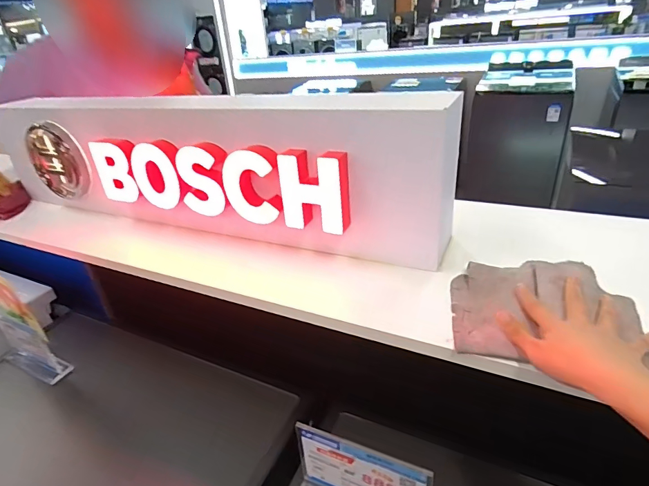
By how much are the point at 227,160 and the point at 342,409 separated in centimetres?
38.9

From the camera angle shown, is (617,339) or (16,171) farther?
(16,171)

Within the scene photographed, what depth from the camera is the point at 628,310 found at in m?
0.430

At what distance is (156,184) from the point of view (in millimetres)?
630

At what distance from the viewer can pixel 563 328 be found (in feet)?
1.258

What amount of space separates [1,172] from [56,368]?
0.484 metres

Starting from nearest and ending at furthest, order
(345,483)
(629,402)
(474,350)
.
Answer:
(629,402) < (474,350) < (345,483)

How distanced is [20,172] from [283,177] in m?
0.721

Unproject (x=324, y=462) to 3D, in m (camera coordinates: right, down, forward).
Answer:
(-0.001, 0.249, 0.462)

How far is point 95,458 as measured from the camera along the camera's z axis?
2.417 ft

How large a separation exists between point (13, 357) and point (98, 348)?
154 mm

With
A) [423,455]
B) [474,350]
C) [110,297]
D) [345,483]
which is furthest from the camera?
[110,297]

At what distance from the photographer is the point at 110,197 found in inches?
26.71

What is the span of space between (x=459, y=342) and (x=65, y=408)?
70.2 cm

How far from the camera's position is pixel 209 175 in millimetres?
574

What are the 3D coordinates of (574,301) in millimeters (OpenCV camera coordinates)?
(252, 59, 420)

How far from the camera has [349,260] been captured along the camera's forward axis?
0.568 metres

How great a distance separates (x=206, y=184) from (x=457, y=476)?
0.502 metres

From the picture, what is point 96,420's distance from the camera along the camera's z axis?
2.414 feet

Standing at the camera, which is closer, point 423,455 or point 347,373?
point 423,455

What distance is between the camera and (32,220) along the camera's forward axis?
0.846 m

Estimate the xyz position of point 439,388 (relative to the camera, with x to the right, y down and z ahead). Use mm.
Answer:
(155, 196, 553)

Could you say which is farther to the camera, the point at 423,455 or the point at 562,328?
the point at 423,455
